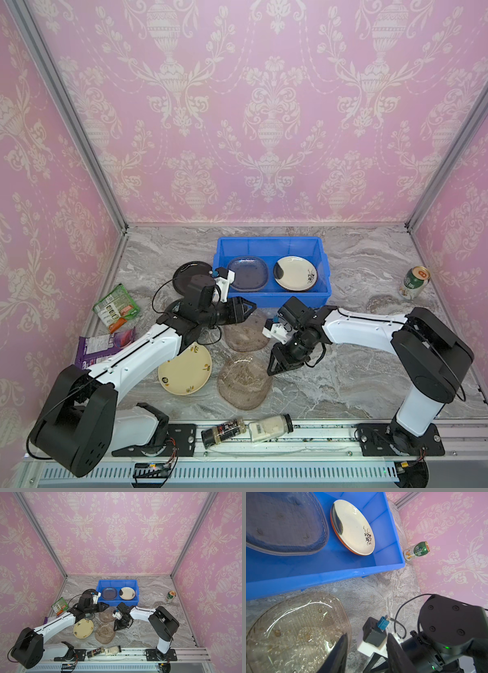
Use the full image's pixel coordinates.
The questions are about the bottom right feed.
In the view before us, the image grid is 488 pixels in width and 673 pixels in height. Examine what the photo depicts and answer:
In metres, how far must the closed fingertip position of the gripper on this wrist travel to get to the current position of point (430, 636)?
0.085

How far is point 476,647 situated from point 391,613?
250 mm

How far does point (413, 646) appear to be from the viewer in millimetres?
186

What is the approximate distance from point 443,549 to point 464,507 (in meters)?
0.195

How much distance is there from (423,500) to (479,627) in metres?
0.741

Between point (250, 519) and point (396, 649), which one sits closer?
point (396, 649)

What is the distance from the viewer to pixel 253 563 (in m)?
0.148

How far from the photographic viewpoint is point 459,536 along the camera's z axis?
53.4cm

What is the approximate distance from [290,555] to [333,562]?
9.0 centimetres

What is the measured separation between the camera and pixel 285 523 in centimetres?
17.1

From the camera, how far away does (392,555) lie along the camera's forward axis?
1.023 ft

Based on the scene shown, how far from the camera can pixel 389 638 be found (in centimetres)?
8.6

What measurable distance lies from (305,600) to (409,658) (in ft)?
0.689

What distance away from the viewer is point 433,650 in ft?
0.556

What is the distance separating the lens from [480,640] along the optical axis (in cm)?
10.9

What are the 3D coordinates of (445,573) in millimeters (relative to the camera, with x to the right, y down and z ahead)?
(465, -47, 599)

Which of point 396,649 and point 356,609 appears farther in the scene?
point 356,609

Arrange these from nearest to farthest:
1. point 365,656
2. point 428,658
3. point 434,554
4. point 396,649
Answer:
point 396,649, point 428,658, point 365,656, point 434,554

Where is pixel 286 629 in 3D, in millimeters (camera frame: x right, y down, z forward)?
(-127, 69, 162)

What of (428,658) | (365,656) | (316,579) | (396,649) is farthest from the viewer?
(365,656)

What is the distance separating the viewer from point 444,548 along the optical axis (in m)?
0.582

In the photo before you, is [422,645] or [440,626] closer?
[440,626]

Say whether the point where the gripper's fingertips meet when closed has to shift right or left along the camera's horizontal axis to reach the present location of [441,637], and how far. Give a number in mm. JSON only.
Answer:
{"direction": "right", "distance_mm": 89}

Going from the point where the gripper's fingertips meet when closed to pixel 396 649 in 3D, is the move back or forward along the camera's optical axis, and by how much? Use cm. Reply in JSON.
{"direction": "back", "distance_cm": 2.2}

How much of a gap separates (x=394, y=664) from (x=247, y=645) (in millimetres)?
184

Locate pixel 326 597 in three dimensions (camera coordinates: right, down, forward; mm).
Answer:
(-86, 29, 215)

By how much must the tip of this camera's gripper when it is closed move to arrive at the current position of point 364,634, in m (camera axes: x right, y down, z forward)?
(-0.003, 0.025, 0.062)
